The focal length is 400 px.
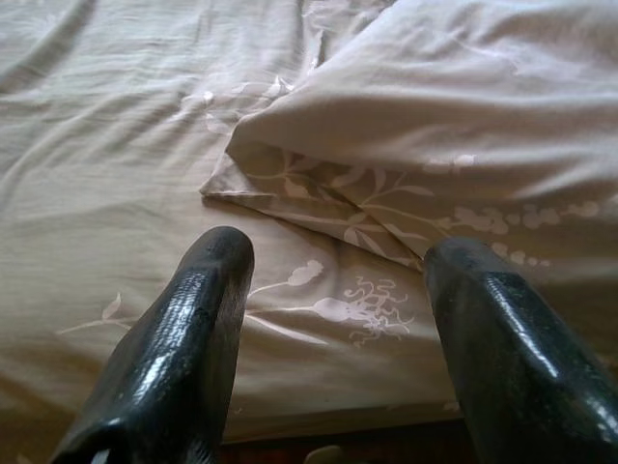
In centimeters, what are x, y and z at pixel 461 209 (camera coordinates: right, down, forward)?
(10.8, -1.7, 27.8)

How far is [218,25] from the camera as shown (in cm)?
49.2

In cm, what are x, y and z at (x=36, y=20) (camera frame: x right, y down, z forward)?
(-34.1, -26.3, 47.3)

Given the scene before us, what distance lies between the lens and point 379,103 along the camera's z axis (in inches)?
11.00

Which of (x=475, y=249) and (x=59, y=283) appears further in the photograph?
(x=59, y=283)

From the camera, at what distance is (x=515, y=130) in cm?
25.8

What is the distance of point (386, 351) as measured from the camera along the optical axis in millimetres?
296

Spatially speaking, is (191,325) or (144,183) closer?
(191,325)

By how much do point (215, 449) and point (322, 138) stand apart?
258 mm

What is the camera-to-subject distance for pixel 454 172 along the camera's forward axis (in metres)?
0.266

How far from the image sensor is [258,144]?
33.8 centimetres

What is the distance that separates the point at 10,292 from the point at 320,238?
248mm

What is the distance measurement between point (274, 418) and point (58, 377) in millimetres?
165

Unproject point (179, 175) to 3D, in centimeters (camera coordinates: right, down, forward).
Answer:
(-12.5, -5.4, 36.2)

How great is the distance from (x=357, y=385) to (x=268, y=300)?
3.75 inches

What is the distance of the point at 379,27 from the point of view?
0.334 meters

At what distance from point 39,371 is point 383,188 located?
0.292 metres

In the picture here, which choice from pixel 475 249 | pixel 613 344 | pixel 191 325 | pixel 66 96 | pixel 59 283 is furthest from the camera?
pixel 66 96

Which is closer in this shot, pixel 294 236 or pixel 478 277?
pixel 478 277

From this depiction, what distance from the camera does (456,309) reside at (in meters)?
0.084

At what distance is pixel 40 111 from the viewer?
1.294 ft

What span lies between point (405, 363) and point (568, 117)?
0.208m

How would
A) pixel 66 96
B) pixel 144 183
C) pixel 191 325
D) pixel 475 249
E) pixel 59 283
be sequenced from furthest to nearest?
pixel 66 96 > pixel 144 183 > pixel 59 283 > pixel 475 249 > pixel 191 325
